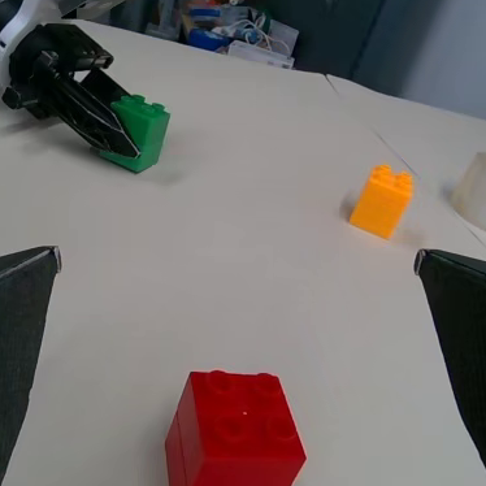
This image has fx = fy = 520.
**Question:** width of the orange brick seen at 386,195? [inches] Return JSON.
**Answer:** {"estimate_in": 1.2}

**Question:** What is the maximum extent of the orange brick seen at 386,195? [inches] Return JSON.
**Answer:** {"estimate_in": 1.8}

